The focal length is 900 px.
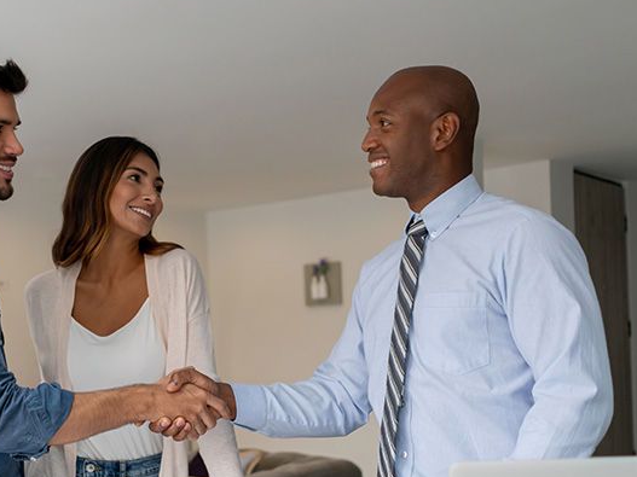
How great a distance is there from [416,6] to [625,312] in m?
4.85

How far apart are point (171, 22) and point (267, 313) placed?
16.1ft

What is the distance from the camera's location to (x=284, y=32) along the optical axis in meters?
3.24

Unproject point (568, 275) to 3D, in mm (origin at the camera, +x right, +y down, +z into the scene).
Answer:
(386, 60, 1453)

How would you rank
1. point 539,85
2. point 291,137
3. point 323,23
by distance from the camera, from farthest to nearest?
point 291,137
point 539,85
point 323,23

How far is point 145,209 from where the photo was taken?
1945 mm

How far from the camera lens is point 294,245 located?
762 cm

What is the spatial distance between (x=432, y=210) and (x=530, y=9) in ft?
5.65

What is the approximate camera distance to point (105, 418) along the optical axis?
1483 millimetres

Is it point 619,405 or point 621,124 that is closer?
point 621,124

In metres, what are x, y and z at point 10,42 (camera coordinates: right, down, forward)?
(-1.10, -0.70, 3.16)

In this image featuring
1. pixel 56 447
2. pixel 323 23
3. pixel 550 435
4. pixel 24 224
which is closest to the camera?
pixel 550 435

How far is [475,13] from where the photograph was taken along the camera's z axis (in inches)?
125

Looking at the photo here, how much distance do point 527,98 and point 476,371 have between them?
10.2ft

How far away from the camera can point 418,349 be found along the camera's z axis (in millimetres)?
1580

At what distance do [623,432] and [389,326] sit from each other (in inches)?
232

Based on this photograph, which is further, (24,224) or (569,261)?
(24,224)

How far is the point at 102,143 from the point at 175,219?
19.5ft

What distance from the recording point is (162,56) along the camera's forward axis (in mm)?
3439

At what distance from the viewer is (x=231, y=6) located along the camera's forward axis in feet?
9.73

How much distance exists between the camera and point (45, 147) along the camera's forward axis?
5018 mm

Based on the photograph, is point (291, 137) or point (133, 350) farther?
point (291, 137)

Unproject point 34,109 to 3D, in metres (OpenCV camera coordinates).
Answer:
(-1.32, -0.60, 4.12)
